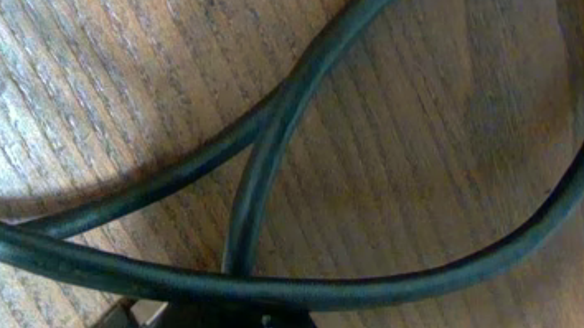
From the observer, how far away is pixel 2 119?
8.1 centimetres

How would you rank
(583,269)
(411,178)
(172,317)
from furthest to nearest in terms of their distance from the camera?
(583,269) > (411,178) > (172,317)

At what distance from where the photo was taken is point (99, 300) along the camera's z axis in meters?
0.096

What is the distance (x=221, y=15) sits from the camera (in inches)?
3.35

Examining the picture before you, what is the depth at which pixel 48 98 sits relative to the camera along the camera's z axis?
0.268 feet

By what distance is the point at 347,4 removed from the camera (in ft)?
0.296

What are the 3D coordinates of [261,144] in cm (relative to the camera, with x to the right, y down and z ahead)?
(-0.5, -0.4, 9.2)

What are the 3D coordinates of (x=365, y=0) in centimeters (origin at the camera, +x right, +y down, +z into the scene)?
(1.2, -2.7, 9.0)

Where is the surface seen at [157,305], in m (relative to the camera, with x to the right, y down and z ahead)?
(-0.024, 0.025, 0.094)

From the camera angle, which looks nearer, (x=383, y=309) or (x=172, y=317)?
(x=172, y=317)

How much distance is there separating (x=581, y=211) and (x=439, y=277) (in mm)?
36

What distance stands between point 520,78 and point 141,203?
0.242 feet

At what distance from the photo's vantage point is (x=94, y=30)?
0.080m

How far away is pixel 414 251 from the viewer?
112 mm

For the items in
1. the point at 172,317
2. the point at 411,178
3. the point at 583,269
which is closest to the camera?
the point at 172,317

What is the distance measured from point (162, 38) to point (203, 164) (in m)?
0.022

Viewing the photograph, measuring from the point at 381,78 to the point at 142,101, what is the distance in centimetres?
4.2

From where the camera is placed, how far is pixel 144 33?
82mm

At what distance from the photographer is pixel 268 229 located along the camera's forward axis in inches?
3.96

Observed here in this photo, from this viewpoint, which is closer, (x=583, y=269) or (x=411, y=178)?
(x=411, y=178)

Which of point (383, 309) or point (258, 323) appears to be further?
point (383, 309)

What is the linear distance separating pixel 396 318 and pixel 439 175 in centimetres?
3.2
